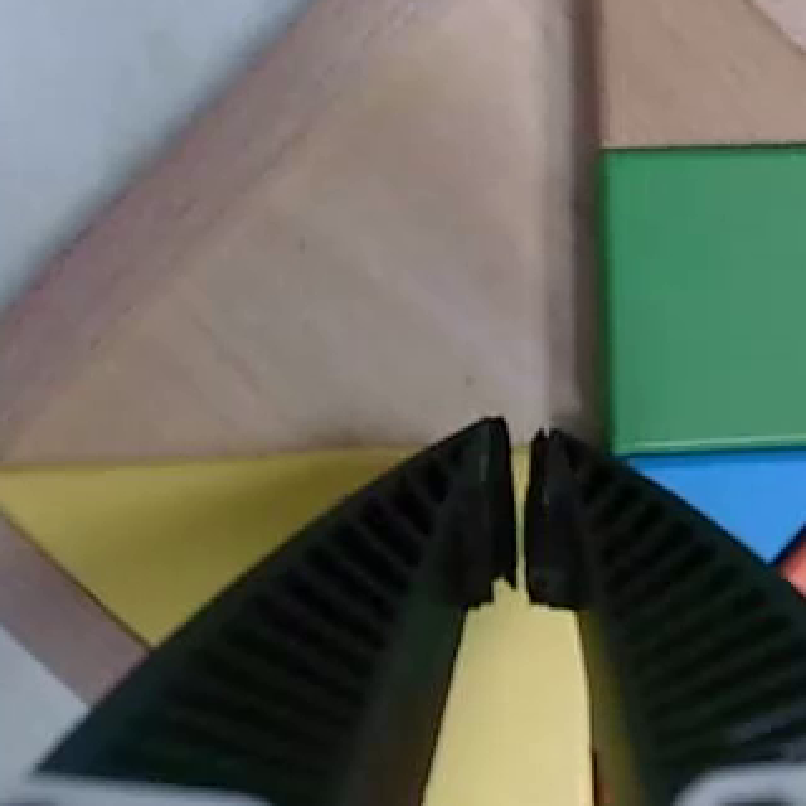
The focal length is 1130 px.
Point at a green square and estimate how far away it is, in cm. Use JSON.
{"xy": [754, 293], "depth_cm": 13.2}
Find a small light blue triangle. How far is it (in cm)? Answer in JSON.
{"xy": [759, 494], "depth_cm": 13.3}
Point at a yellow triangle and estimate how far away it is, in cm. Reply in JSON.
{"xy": [154, 537], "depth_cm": 13.2}
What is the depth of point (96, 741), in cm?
8.4
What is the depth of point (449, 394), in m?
0.137
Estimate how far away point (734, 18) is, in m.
0.133
